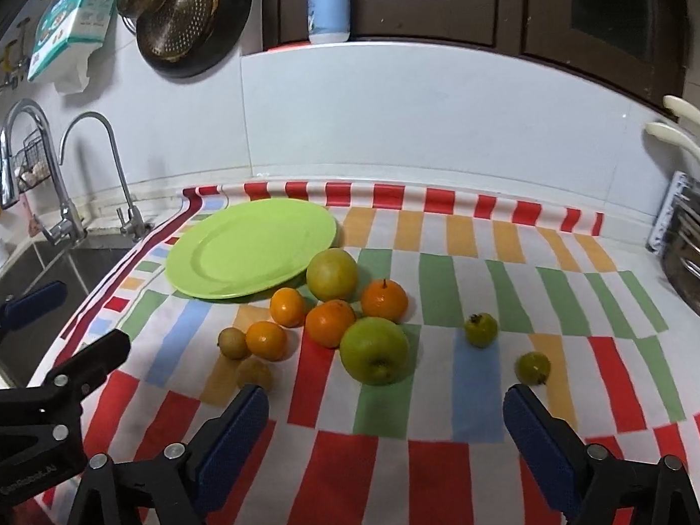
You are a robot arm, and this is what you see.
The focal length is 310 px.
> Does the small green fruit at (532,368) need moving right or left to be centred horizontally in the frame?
Left
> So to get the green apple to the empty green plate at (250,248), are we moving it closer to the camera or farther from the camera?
Farther
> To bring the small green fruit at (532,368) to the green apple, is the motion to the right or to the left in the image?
Left
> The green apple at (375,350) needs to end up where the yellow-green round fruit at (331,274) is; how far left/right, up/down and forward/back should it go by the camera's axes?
Left: 41 mm, up: 55 mm and forward: 62 mm
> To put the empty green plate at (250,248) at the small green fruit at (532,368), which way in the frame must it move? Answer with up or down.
Down
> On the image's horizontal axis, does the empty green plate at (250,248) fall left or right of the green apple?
Left
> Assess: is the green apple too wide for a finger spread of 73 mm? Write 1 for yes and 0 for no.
0
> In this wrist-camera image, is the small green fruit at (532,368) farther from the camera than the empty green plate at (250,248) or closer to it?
Closer
